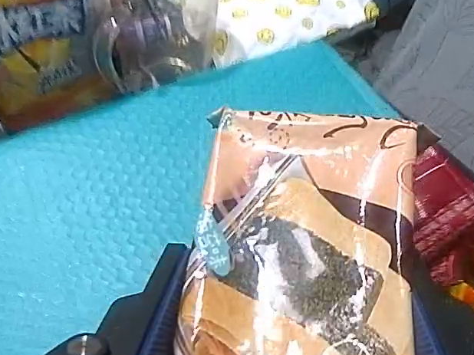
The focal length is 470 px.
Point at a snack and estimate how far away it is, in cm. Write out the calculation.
Position in the image: (295, 311)
Edges: (186, 274), (408, 285)
Size in pixels = √((408 − 186)² + (285 − 274)²) = 222 px
Real size ≈ 4.9 cm
Distance = focal length × real size / size in pixels = 470 × 4.9 / 222 = 10.4 cm
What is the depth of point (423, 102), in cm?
58.1
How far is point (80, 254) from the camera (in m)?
0.23
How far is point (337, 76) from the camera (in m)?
0.37
